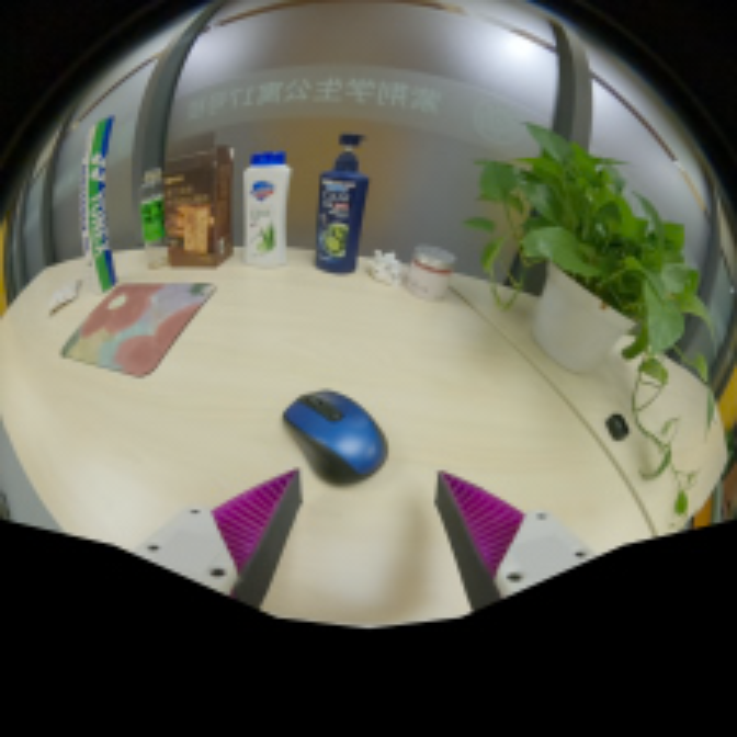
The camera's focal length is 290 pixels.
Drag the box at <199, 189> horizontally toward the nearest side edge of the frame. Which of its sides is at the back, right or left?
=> Right
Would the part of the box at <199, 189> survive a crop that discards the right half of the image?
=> Yes
